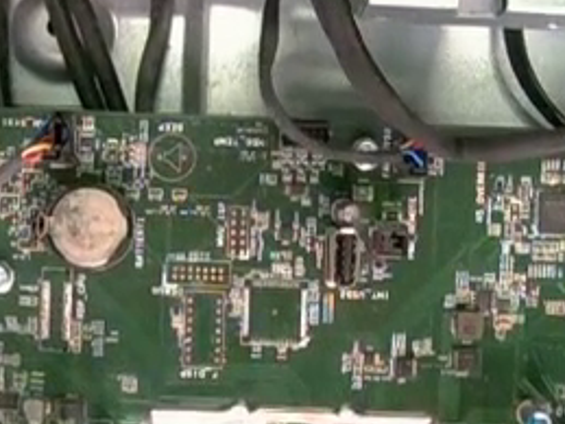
The distance between the camera and the point at 241,162 comes out to 226 millimeters.
The estimated depth of the point at 515,403 from the camera is 228 millimeters.
The image puts the point at 365,239 at a depth of 225 millimeters.
